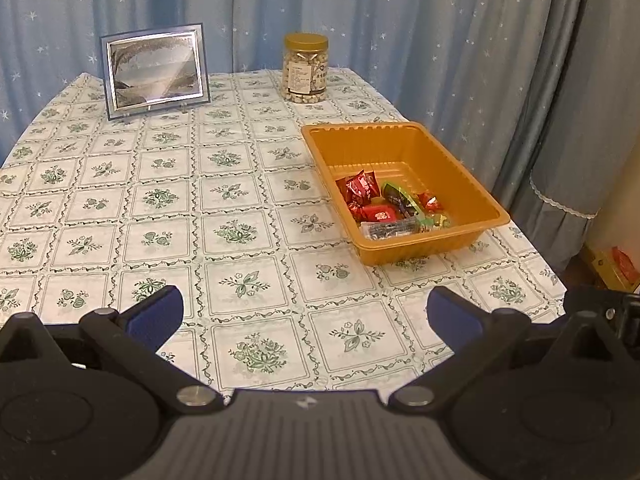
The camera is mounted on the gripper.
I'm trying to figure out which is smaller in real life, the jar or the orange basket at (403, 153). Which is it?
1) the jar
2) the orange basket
1
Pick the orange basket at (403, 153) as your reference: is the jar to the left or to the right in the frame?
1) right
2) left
2
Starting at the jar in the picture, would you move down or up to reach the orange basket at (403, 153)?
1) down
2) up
1
